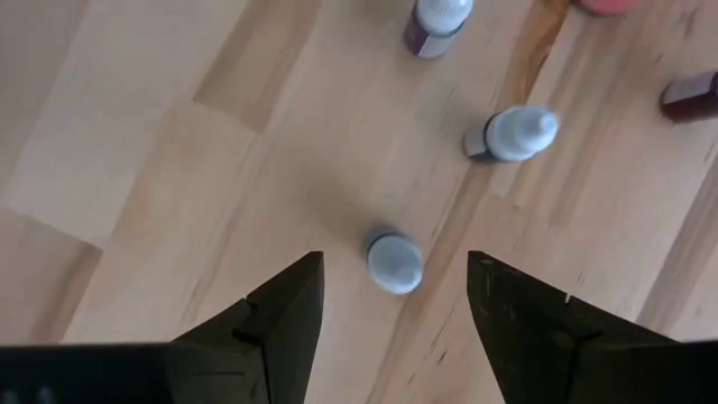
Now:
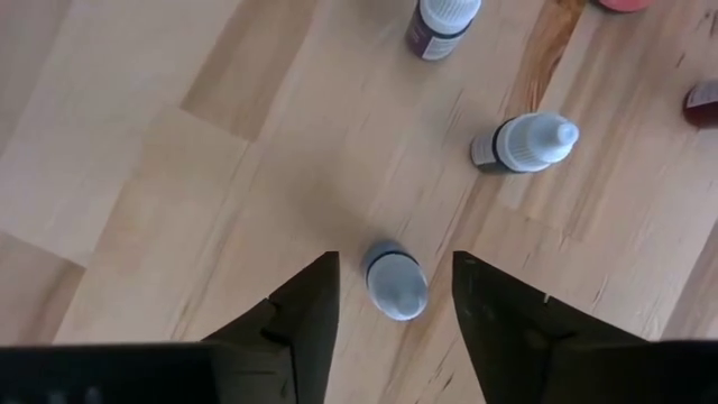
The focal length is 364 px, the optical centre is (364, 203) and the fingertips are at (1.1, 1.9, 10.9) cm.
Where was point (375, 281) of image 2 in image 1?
[374, 260]
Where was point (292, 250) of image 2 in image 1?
[297, 235]
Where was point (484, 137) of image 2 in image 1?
[475, 129]
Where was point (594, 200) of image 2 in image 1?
[577, 188]
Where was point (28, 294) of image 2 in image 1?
[49, 275]
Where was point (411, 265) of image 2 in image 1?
[407, 247]
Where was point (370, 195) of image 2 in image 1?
[370, 184]
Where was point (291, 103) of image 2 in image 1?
[296, 98]
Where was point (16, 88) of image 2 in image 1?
[36, 79]
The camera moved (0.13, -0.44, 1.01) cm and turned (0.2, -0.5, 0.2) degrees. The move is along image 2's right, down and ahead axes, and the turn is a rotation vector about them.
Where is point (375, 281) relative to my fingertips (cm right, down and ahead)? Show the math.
Match in image 1: (374, 260)
Lens distortion: small
Corrected for the turn = (374, 260) rotated by (-0.2, 0.5, -0.2) degrees = (377, 261)
Parallax in y = 261 - 281 = -20 px
Pixels from centre = 261 - 203 = 58 px
Depth = (focal length * move down - pixels from centre * move ahead) / parallax = (364 * (-0.44) - 58 * 1.01) / (-20) = (-160.16 - 58.58) / (-20) = -218.74 / (-20) = 10.9 cm
Right of the camera = (x - centre x) * depth / focal length = (375 - 364) * 10.9 / 364 = 0.3 cm
Down from the camera = (y - centre y) * depth / focal length = (281 - 203) * 10.9 / 364 = 2.3 cm
From the fingertips = (right, down, depth) - fingertips = (0.3, 2.3, 10.9) - (1.1, 1.9, 10.9) = (-0.8, 0.4, 0.0) cm
Is that point where the fingertips would close? yes
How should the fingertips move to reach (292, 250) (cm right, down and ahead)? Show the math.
Match in image 1: (297, 235)
Lens distortion: small
Corrected for the turn = (297, 235) rotated by (-0.2, 0.5, -0.2) degrees = (300, 236)
Parallax in y = 236 - 250 = -14 px
Pixels from centre = 236 - 203 = 33 px
Depth = (focal length * move down - pixels from centre * move ahead) / parallax = (364 * (-0.44) - 33 * 1.01) / (-14) = (-160.16 - 33.33) / (-14) = -193.49 / (-14) = 13.8 cm
Right of the camera = (x - centre x) * depth / focal length = (292 - 364) * 13.8 / 364 = -2.7 cm
Down from the camera = (y - centre y) * depth / focal length = (250 - 203) * 13.8 / 364 = 1.8 cm
From the fingertips = (right, down, depth) - fingertips = (-2.7, 1.8, 13.8) - (1.1, 1.9, 10.9) = (-3.8, -0.1, 2.9) cm
Is that point where the fingertips would close? no
